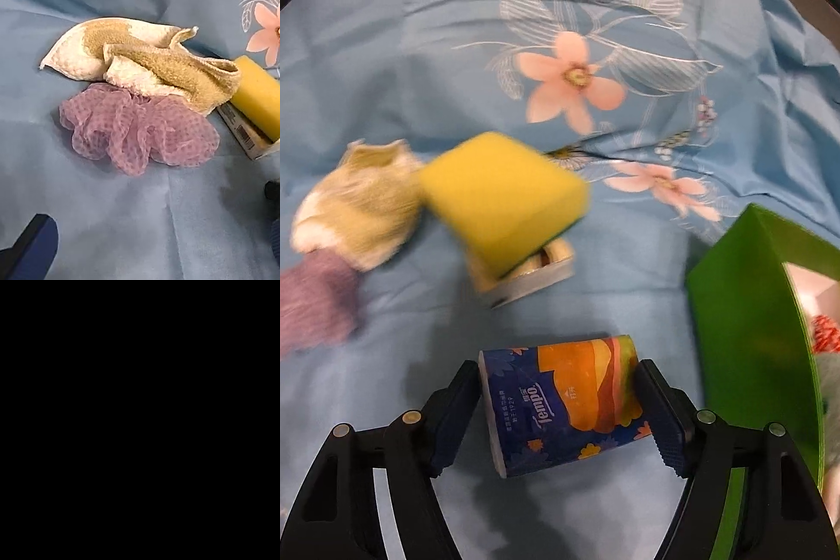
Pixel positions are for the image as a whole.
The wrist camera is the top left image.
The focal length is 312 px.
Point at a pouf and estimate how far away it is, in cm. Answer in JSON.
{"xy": [137, 129], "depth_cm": 20.2}
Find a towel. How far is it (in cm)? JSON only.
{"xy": [147, 63], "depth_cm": 26.0}
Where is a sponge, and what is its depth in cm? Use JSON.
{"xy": [264, 99], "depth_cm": 29.5}
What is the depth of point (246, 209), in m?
0.26
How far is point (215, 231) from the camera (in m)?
0.23
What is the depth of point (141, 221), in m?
0.21
